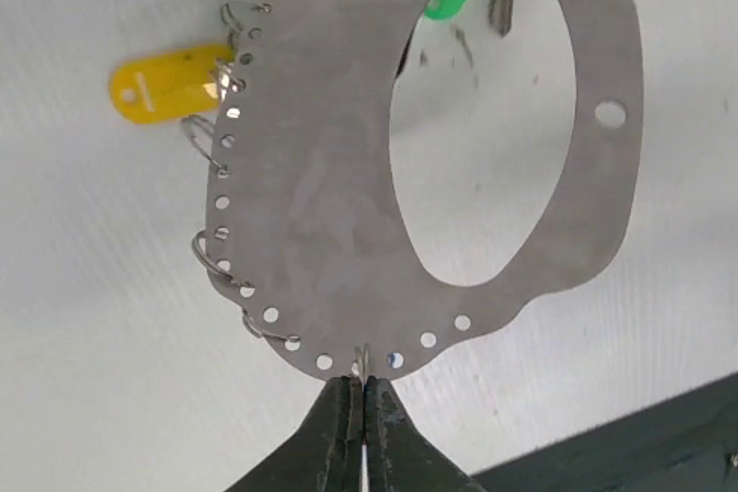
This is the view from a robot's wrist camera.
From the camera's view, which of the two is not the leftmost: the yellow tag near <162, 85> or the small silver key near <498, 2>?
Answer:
the small silver key
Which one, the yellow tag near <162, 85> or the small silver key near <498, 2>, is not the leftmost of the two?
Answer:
the small silver key
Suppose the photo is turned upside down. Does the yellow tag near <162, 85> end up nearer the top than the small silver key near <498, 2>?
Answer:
yes
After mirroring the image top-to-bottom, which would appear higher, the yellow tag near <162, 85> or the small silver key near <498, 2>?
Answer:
the yellow tag
